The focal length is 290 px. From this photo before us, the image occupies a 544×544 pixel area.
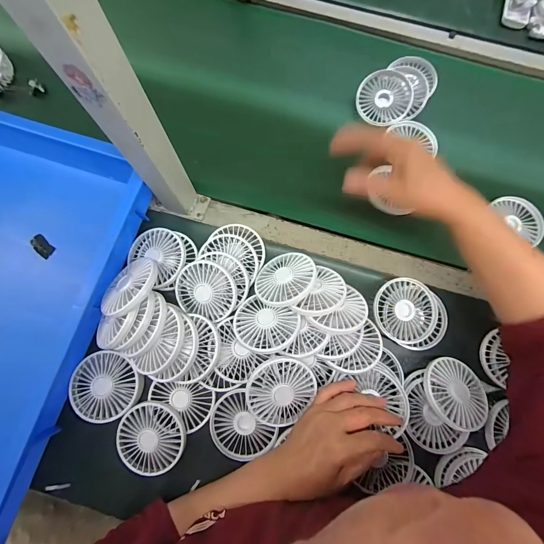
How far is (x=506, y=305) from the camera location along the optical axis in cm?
32.2

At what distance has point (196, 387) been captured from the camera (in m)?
0.395

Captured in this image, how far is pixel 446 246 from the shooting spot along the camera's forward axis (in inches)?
15.01

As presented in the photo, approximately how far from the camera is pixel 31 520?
2.418 feet

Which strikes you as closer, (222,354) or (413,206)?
(413,206)

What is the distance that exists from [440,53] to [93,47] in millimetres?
610

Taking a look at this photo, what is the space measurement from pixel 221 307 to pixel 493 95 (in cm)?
67.9

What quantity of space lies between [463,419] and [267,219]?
36.9 cm

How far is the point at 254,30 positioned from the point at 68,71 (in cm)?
49.8

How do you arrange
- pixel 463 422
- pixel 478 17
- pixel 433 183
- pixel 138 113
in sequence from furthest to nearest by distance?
pixel 478 17 > pixel 463 422 > pixel 433 183 > pixel 138 113

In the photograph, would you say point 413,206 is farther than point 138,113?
Yes

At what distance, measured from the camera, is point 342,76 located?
615 millimetres

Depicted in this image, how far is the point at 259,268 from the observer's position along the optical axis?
1.375 feet

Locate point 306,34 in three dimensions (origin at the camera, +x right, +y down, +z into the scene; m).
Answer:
(0.068, -0.473, 0.574)

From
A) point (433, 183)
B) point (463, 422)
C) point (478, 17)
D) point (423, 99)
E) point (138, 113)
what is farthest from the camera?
point (478, 17)

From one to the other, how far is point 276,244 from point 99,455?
1.224ft

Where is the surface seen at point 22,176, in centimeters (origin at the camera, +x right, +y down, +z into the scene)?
(-37.9, -14.6, 43.9)

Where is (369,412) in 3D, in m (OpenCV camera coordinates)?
(0.111, 0.160, 0.329)

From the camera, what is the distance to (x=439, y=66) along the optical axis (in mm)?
554

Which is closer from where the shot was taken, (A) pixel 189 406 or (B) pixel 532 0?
(A) pixel 189 406

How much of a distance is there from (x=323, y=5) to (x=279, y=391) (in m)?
0.688

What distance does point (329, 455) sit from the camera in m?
0.305

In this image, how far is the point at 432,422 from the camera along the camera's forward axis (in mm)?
372
